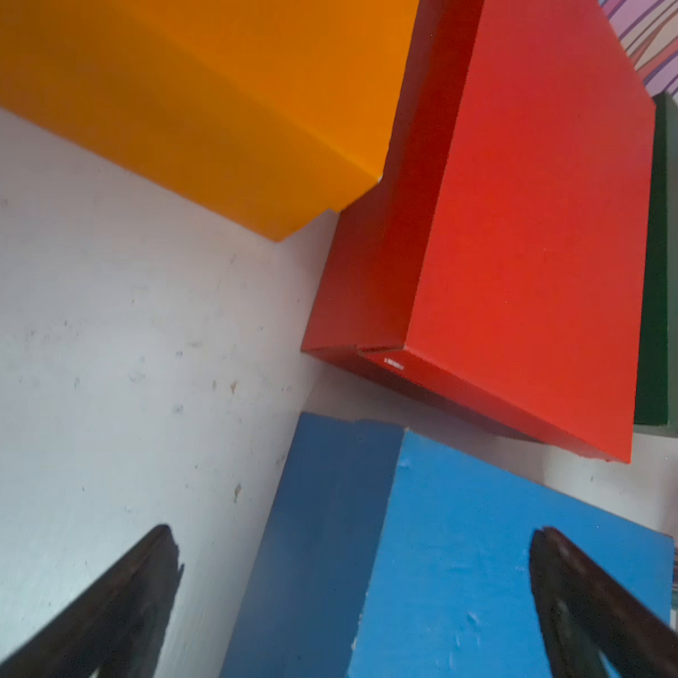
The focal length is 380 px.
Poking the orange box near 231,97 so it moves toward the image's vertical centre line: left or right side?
left
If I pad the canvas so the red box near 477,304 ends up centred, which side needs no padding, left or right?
left
